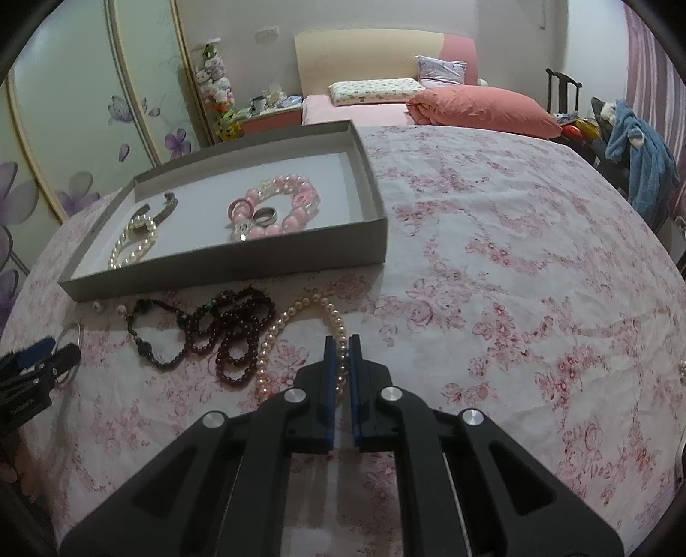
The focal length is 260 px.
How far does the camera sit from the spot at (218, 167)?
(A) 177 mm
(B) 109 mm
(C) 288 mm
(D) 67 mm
(C)
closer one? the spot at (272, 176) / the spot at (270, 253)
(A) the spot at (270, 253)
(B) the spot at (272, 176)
(A)
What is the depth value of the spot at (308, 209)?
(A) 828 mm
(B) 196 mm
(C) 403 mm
(B)
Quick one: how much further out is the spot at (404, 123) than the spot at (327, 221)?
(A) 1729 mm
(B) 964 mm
(B)
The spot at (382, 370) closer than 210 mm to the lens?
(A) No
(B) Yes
(B)
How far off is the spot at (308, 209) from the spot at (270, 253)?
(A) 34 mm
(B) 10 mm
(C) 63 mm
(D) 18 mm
(C)
